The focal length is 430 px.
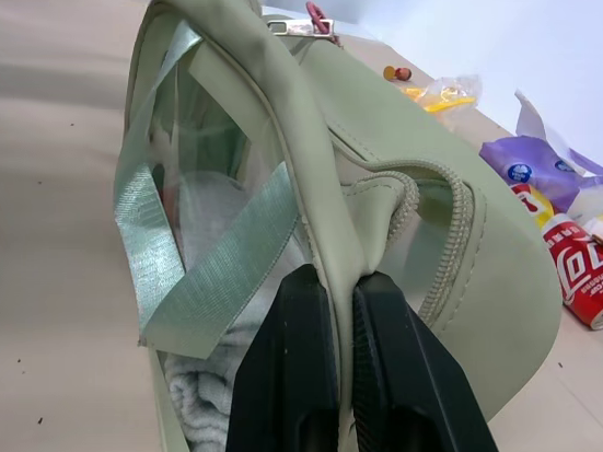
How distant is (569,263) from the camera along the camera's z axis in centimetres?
37.7

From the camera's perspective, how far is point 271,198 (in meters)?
0.108

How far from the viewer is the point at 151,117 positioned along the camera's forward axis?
0.196 meters

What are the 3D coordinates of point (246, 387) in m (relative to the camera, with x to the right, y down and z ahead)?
(-0.008, 0.025, 0.065)

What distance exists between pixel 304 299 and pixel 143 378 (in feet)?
0.595

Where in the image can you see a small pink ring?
(319,19)

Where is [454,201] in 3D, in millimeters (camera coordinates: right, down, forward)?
(34, -5, 98)

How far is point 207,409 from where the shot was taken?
17.5cm

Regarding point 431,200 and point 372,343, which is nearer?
point 372,343

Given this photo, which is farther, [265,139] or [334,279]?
[265,139]

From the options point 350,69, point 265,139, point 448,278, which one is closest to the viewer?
point 448,278

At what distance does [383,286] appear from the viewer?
0.265 feet

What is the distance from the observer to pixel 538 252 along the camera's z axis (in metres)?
0.105

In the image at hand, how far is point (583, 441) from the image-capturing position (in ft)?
0.914

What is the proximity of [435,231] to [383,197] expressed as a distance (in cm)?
1.6

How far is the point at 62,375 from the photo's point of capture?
20.9 centimetres

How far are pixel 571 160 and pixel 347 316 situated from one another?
1.559 ft

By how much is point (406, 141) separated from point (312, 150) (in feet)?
0.113
